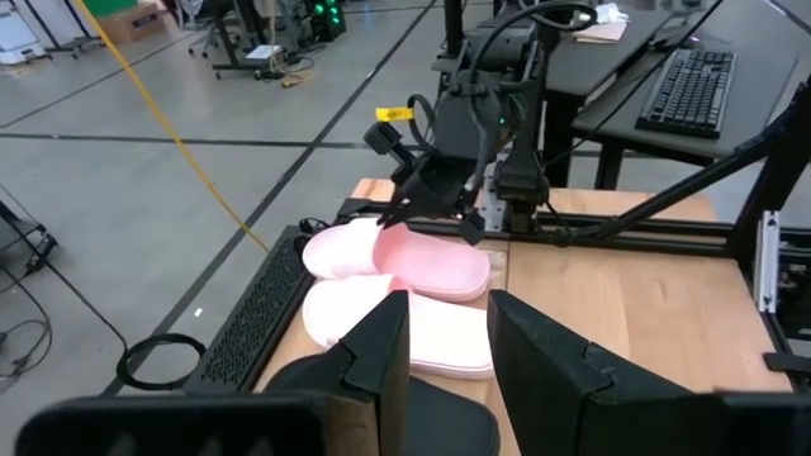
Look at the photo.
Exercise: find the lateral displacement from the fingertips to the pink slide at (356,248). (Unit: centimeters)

Left by 7.8 cm.

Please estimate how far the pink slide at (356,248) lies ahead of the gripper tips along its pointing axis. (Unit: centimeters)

38.9 cm.

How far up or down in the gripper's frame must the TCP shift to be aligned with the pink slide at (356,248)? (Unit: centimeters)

Down by 14.4 cm.

